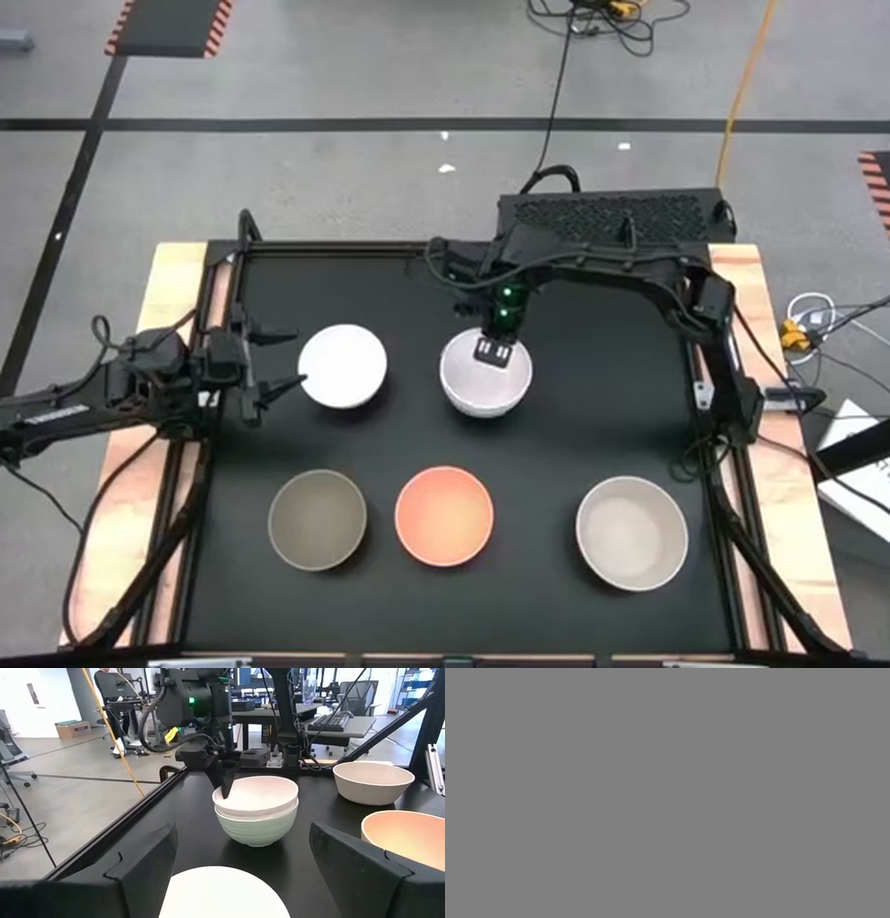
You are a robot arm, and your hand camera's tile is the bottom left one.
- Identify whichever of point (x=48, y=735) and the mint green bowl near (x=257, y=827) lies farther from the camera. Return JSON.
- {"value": "point (x=48, y=735)"}
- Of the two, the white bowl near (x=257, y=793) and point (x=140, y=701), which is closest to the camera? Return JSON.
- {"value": "white bowl near (x=257, y=793)"}
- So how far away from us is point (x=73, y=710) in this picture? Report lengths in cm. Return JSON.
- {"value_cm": 571.4}
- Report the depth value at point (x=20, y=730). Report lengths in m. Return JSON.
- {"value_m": 5.242}
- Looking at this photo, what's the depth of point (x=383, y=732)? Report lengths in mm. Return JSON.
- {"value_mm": 650}
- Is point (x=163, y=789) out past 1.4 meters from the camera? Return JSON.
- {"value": false}
